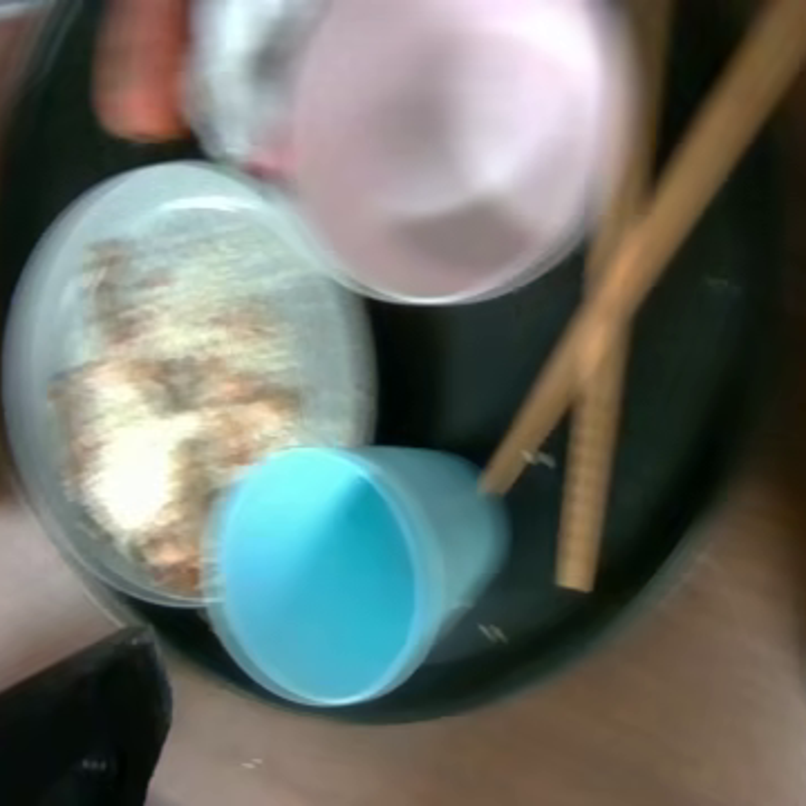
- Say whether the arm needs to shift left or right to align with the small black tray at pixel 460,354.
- Left
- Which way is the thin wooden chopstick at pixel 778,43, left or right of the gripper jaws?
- Right
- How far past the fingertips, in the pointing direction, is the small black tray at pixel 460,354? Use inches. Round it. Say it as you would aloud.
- Eight inches
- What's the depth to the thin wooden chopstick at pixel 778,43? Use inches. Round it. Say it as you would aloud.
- Nine inches
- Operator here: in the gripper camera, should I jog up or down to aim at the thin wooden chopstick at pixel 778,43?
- Up
